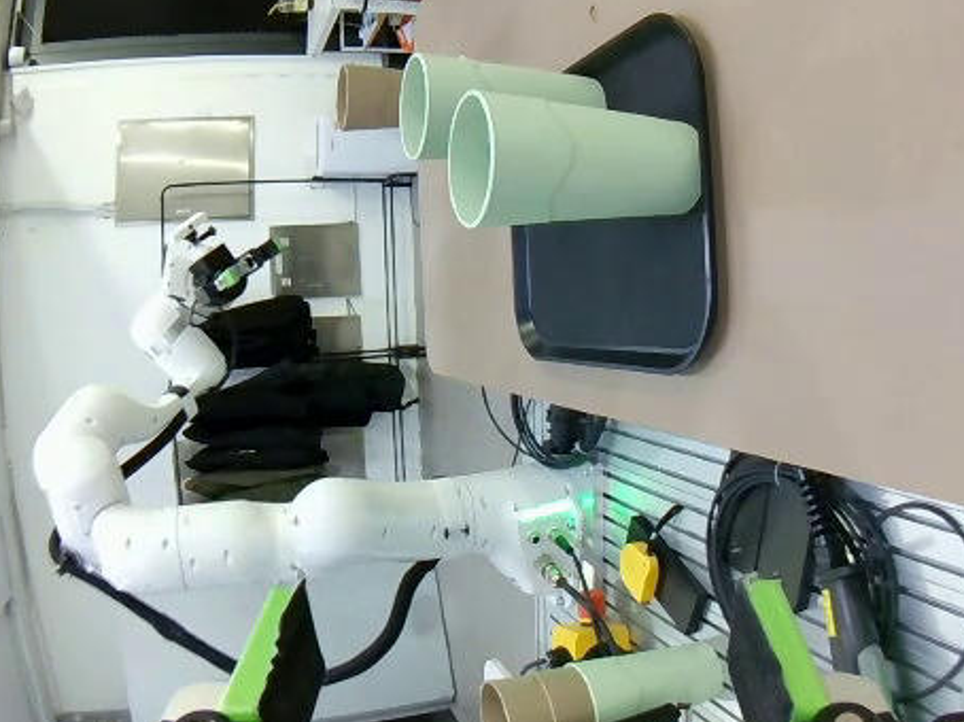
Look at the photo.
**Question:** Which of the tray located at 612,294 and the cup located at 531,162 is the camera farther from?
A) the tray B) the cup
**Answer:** A) the tray

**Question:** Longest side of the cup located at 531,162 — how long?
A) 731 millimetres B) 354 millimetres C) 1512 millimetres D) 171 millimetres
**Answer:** D) 171 millimetres

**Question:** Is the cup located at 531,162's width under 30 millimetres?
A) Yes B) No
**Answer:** B) No

